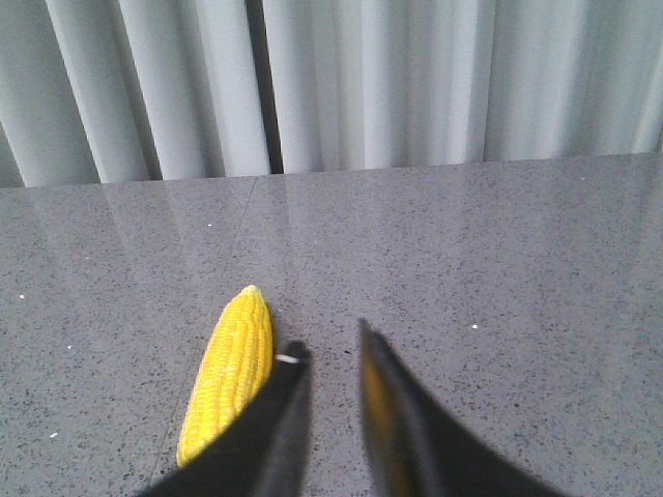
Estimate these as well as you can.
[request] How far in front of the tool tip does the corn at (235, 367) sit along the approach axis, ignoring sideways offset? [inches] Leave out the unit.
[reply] 7.0
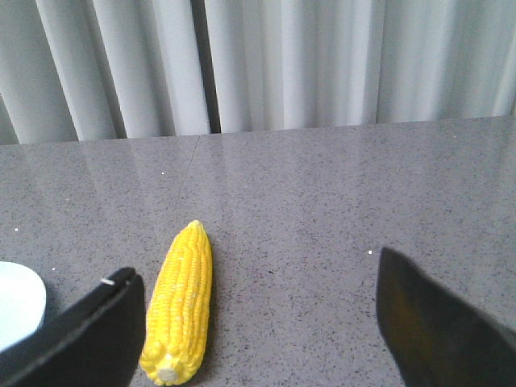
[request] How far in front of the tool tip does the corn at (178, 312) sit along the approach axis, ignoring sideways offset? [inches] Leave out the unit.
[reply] 5.9
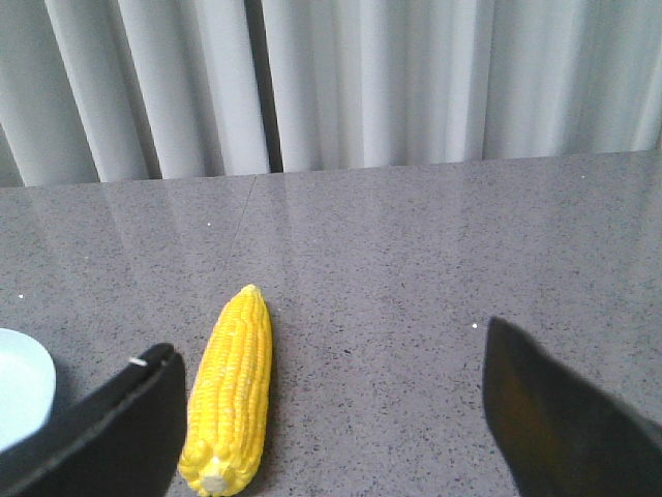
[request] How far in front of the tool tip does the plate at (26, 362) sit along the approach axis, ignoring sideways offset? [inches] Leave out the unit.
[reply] 9.1
